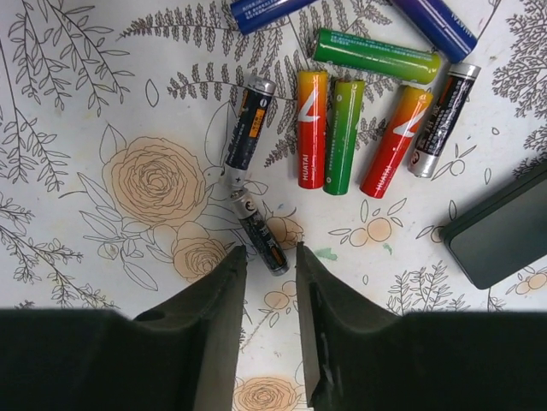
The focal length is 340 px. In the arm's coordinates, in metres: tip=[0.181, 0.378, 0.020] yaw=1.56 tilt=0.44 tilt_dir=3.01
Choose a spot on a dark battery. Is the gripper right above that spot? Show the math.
Dark battery: at (245, 210)
Spot straight below the gripper: (270, 252)
Offset right in the image ≈ -0.009 m
Offset up in the image ≈ 0.023 m
Image right, in the arm's axes = (cos(yaw), sin(yaw)) = (cos(1.56), sin(1.56)) = (0.011, 1.000)
Image up, in the arm's axes = (-sin(yaw), cos(yaw)) = (-1.000, 0.011)
Move = offset right × image right + offset up × image up = -0.009 × (0.011, 1.000) + 0.023 × (-1.000, 0.011) = (-0.023, -0.009) m
Target = tip + move = (0.181, 0.378) + (-0.023, -0.009) = (0.158, 0.369) m
Distance to move = √((-0.023)² + (-0.009)²) = 0.025 m
Lined up (within 0.02 m)? 0.025 ≥ 0.02, so no
